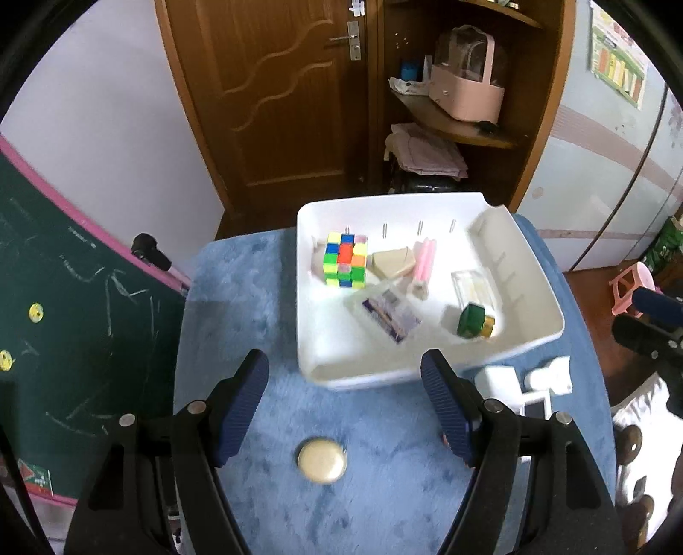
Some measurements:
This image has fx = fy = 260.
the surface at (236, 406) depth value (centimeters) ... 7.6
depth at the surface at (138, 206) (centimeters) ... 64.0
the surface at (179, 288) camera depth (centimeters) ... 49.7
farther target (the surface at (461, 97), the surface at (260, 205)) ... surface at (260, 205)
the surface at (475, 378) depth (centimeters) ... 26.8
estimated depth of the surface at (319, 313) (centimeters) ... 34.0
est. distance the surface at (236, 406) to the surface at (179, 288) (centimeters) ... 53.0
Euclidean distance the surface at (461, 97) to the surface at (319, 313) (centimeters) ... 69.7
